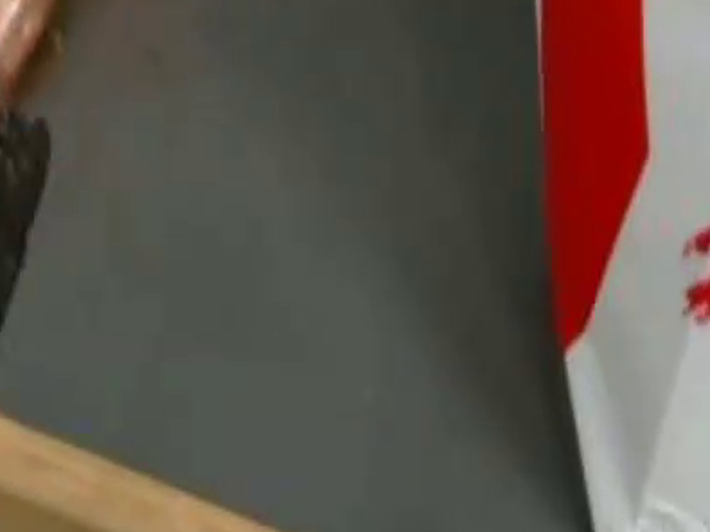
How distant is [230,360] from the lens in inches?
9.75

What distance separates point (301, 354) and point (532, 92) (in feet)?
0.408

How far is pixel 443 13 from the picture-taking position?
0.344 metres

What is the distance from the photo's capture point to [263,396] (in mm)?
242

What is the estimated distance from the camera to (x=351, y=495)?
22.8 cm

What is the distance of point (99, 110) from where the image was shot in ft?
0.994

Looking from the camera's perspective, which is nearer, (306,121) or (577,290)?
(577,290)

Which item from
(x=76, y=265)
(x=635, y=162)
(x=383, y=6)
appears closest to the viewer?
(x=635, y=162)

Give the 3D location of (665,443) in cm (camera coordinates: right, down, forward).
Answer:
(6.8, 2.8, 19.5)

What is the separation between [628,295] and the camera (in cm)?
19.7

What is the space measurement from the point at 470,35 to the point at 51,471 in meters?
0.196

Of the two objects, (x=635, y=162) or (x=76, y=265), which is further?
(x=76, y=265)

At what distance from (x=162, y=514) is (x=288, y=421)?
0.037 meters

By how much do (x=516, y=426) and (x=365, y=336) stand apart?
0.151ft

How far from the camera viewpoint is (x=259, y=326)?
0.255m

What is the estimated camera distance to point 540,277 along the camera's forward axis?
0.269 meters

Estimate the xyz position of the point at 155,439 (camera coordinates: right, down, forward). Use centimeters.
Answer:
(-5.2, 3.4, 23.3)

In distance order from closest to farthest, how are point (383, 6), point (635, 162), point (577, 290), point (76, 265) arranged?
point (635, 162) < point (577, 290) < point (76, 265) < point (383, 6)

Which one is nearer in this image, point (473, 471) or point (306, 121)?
point (473, 471)

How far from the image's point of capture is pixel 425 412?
0.242 m

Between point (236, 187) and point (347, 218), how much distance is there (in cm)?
3.8

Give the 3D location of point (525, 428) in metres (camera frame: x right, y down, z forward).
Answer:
(0.046, 0.032, 0.240)

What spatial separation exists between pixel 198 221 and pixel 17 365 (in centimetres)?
6.3
